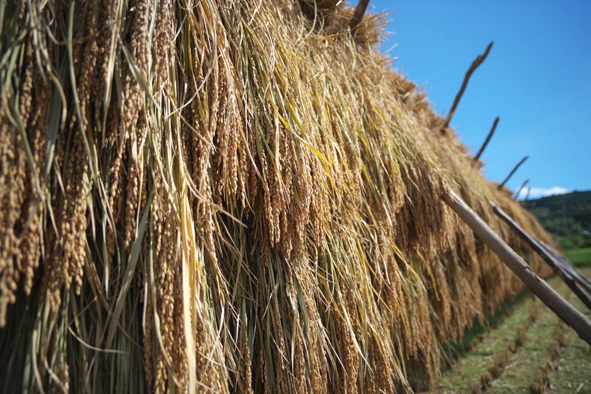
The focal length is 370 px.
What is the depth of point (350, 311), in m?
0.867
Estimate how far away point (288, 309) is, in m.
0.786
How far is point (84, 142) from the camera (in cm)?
62.2
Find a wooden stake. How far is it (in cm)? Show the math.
Position in the image: (465, 84)
Endpoints: (441, 132), (491, 41)
Apparent size = √((491 - 441)² + (132 - 41)²) = 104 px
Physical size ≈ 50.0 cm
Distance = focal length · physical size / apparent size = 370 · 50.0 / 104 = 177.9 cm
